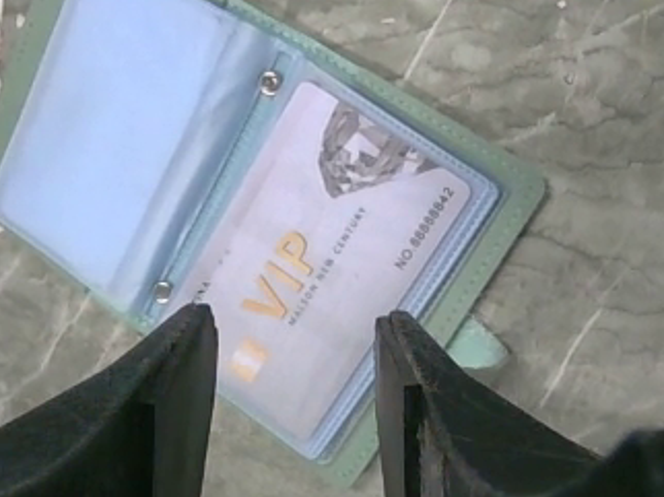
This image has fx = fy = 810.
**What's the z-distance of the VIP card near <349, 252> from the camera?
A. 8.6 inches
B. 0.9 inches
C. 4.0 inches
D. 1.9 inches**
A

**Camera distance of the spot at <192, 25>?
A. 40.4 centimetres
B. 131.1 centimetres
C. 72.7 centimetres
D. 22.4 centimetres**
D

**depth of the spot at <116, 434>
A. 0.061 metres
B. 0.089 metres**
B

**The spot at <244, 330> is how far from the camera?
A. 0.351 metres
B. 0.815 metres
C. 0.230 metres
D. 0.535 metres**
C

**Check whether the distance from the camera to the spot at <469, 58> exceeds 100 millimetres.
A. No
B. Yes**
B

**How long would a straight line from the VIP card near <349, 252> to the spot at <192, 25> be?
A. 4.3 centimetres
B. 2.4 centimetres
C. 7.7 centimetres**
C

